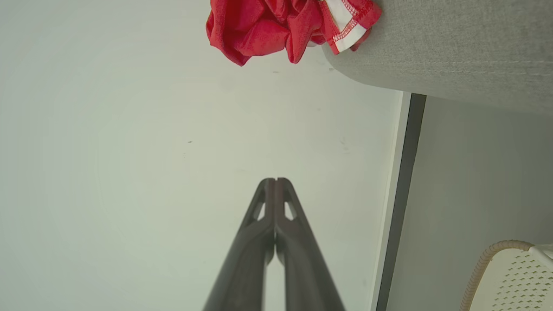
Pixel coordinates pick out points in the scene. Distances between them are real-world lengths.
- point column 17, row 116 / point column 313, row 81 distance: 0.64m.
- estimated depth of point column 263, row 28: 0.30m.
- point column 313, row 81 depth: 0.60m.
